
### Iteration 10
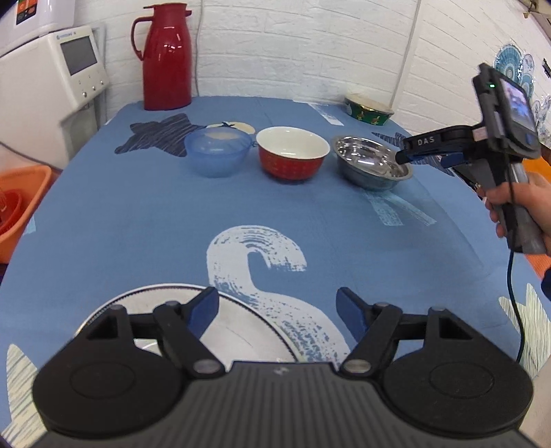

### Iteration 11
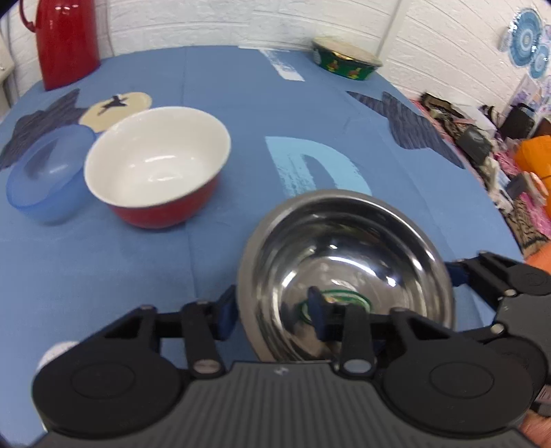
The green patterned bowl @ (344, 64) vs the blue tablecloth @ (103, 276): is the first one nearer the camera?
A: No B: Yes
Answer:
A
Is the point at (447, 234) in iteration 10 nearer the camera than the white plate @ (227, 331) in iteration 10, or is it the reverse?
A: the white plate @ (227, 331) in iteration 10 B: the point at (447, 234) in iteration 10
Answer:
A
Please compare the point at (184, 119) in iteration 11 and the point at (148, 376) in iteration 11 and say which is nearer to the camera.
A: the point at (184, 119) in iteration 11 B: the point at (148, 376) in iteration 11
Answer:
B
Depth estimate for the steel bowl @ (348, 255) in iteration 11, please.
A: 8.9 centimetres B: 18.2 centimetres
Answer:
B
